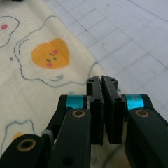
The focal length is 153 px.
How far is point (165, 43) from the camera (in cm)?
12.4
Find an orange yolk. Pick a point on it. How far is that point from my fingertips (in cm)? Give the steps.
Where the fingertips would meet: pixel (96, 92), depth ≈ 11.2 cm
Orange yolk: pixel (50, 53), depth ≈ 14.4 cm
Ahead = object depth − fingertip depth = 14.4 − 11.2 = 3.2 cm
Right of the fingertips ≈ -4.1 cm
Down from the fingertips ≈ -3.5 cm
Distance = √(ahead² + right² + down²) = √(3.2² + (-4.1)² + (-3.5)²) = 6.3 cm
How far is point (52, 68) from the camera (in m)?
0.14
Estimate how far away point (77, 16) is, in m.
0.16
